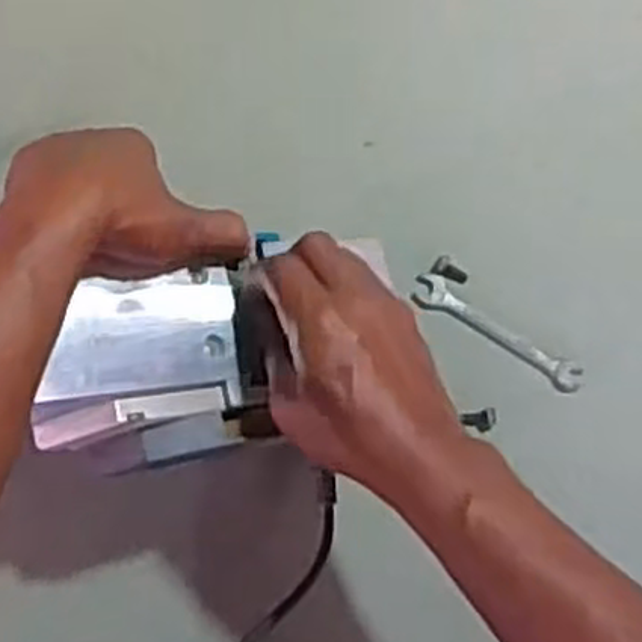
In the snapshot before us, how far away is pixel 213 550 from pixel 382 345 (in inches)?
8.92

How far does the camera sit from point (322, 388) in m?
0.520

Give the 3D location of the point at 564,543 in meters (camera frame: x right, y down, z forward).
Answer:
(0.105, 0.096, 0.504)

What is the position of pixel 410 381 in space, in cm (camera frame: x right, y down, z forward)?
(4.1, 2.8, 52.6)

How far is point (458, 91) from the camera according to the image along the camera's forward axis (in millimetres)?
739

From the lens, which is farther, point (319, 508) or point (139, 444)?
point (319, 508)

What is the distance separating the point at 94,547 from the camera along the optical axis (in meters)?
0.693

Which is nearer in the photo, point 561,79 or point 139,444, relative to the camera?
point 139,444

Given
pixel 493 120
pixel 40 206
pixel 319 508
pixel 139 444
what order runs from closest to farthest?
pixel 40 206 → pixel 139 444 → pixel 319 508 → pixel 493 120

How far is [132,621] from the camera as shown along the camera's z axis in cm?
68.0

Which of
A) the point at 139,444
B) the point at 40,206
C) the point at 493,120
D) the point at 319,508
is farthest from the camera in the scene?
the point at 493,120

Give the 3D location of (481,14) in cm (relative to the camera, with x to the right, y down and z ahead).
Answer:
(11.0, -21.0, 74.5)

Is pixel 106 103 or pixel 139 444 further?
pixel 106 103

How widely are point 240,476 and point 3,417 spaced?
261 mm

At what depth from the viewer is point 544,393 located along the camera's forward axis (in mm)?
700

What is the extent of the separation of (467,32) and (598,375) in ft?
0.799

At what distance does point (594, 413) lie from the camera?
702 millimetres

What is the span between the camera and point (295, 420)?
53.9 centimetres

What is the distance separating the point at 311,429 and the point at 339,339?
0.154 ft

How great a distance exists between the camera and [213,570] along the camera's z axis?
687 millimetres

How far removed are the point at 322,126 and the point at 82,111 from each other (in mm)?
168

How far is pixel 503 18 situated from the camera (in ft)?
2.455

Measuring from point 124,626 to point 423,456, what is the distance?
10.36 inches
